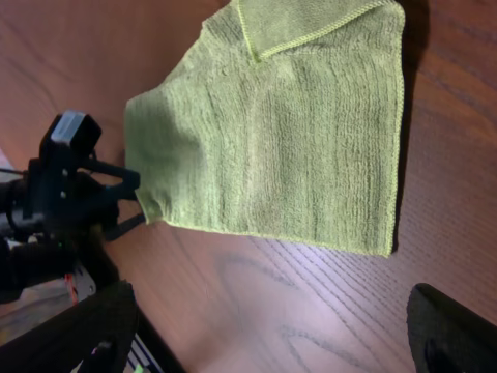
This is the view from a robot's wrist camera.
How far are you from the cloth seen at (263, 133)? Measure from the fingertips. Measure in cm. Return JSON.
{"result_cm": 21.4}
